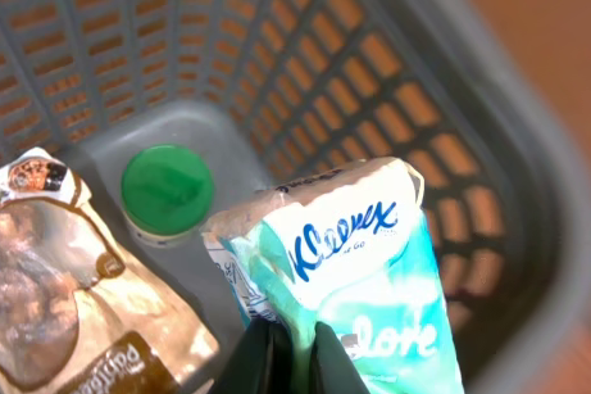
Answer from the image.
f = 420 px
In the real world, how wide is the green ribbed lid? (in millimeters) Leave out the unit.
63
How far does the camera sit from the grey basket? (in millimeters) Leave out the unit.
292
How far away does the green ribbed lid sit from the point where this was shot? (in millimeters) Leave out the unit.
298
